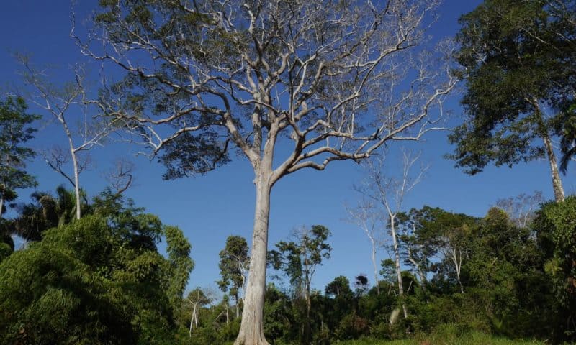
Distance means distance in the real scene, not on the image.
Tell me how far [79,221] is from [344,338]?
13.4m

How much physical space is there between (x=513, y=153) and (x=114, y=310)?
39.3 ft

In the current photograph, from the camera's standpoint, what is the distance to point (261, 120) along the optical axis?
11.5 meters

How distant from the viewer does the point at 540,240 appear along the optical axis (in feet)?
33.6

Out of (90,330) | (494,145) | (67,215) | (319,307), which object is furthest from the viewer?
(319,307)

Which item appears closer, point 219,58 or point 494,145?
point 219,58

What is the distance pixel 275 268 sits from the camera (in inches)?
974

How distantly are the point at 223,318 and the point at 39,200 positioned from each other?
22.2 metres

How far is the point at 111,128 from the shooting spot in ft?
43.4

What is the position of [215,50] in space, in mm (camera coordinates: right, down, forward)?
(-1850, -3120, 10617)

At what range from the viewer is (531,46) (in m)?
13.1

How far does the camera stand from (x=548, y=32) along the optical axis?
484 inches

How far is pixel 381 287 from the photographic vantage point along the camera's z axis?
28516 mm

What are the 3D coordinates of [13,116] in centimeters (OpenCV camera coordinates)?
(-1230, -250, 1859)

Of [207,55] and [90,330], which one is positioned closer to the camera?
[90,330]

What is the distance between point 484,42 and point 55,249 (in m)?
13.7

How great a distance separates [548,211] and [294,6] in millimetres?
7431

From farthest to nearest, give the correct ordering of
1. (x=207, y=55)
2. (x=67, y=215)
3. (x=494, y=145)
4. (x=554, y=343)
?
1. (x=67, y=215)
2. (x=494, y=145)
3. (x=207, y=55)
4. (x=554, y=343)

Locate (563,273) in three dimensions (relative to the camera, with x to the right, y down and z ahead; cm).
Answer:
(525, 193, 791)

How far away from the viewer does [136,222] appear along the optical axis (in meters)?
14.3

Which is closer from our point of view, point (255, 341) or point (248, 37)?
point (255, 341)

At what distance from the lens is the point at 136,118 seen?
11070 mm

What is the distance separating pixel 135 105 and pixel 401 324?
1300 centimetres
